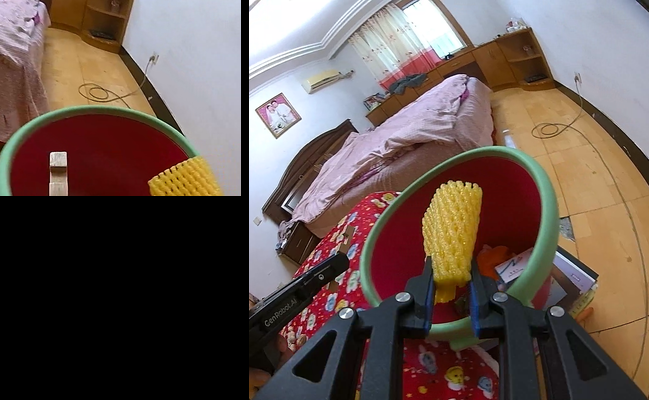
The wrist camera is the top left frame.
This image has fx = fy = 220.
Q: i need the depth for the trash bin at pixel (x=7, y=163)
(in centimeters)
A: ~16.5cm
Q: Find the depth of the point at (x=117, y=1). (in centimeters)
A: ~243.0cm
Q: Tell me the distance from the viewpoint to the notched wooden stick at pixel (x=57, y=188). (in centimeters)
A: ~11.5cm
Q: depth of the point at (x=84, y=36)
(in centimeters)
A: ~260.4cm
